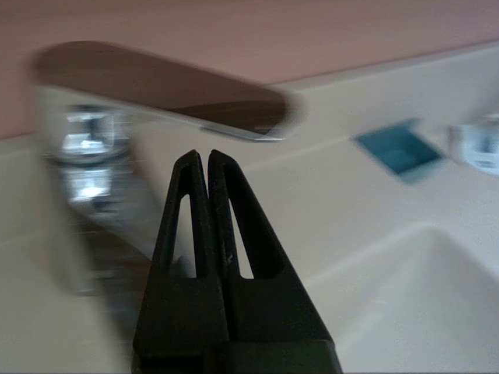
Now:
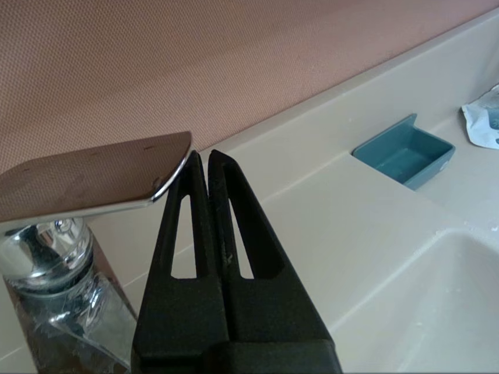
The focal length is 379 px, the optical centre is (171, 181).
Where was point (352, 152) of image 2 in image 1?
[354, 138]
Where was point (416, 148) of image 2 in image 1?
[410, 151]
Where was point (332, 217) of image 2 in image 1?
[328, 188]
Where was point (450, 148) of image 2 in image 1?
[436, 157]
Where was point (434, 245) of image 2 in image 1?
[414, 230]
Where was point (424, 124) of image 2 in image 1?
[426, 131]
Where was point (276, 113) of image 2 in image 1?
[301, 80]
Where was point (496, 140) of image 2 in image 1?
[478, 161]
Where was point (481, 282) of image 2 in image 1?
[445, 271]
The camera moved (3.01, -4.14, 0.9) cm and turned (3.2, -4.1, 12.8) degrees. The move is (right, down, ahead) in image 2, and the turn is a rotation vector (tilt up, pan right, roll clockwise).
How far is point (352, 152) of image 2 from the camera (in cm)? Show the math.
Same point in image 1: (354, 138)
Lens distortion: small
Without the rotation = (354, 138) rotated by (-3.2, 4.1, -12.8) degrees = (374, 114)
Shift in y = 114 - 152 = -38 px
Pixels from centre = 114 - 181 = -67 px
Depth = (focal length × move down - pixels from centre × move ahead) / shift = (379 × (-4.14) - (-67) × 0.9) / (-38) = (-1569.06 - (-60.3)) / (-38) = -1508.76 / (-38) = 39.7 cm
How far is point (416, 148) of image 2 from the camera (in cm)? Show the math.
Same point in image 1: (410, 151)
Lens distortion: small
Without the rotation = (410, 151) rotated by (-3.2, 4.1, -12.8) degrees = (437, 114)
Shift in y = 114 - 148 = -34 px
Pixels from centre = 114 - 181 = -67 px
Depth = (focal length × move down - pixels from centre × move ahead) / shift = (379 × (-4.14) - (-67) × 0.9) / (-34) = (-1569.06 - (-60.3)) / (-34) = -1508.76 / (-34) = 44.4 cm
